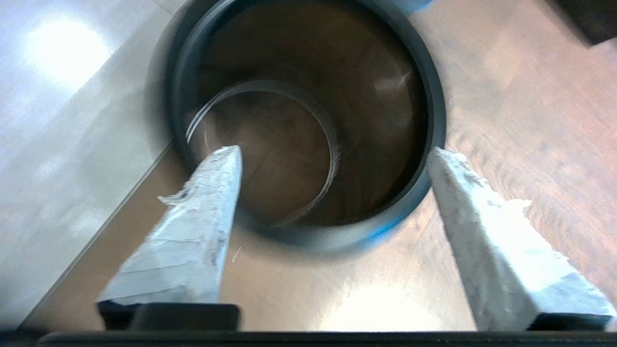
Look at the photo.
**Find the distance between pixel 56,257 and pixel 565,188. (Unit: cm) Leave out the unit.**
96.0

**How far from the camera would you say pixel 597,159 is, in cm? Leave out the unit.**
71.3

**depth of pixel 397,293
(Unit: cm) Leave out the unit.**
56.0

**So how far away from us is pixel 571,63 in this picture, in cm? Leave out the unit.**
70.5

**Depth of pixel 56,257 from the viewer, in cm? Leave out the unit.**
44.2

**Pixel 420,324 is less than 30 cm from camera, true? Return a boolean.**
false

